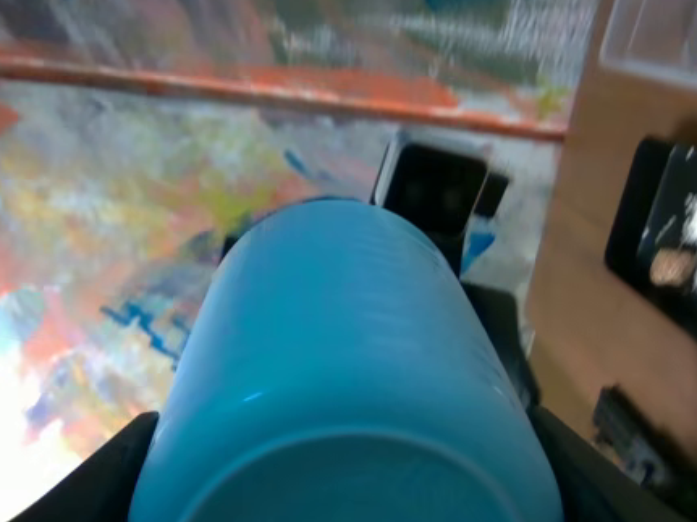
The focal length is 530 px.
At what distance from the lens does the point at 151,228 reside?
1.02 metres

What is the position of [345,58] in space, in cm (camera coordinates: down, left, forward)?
(-35.6, 0.5, 92.2)

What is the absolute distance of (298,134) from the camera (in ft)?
3.17

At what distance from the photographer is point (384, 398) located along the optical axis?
0.07 meters

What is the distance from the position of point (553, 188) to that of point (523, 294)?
23.4 cm

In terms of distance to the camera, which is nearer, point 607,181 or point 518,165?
point 607,181

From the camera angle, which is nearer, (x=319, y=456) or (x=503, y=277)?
(x=319, y=456)

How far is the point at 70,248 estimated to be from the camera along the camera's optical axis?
1.03m

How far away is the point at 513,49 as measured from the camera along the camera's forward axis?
0.92m

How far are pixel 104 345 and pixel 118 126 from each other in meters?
0.47

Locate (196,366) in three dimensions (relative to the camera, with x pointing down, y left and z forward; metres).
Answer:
(0.017, 0.024, 0.082)

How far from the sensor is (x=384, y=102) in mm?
951

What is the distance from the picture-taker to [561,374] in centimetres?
91.0

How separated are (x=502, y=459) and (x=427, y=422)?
0.038 feet

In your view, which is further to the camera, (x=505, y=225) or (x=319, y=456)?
(x=505, y=225)

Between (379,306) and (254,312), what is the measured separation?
0.82 inches

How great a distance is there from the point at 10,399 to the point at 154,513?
1337 millimetres

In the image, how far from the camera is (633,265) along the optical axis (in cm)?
71.3

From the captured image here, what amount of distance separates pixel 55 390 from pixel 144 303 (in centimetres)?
30.9

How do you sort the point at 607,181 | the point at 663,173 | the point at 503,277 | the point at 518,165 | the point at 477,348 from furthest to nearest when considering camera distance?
the point at 503,277
the point at 518,165
the point at 607,181
the point at 663,173
the point at 477,348

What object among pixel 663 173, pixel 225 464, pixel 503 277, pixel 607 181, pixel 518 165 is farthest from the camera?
pixel 503 277

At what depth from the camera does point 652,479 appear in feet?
2.01

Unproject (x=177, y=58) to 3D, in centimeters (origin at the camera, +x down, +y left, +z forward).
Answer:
(-35.3, 29.9, 91.3)
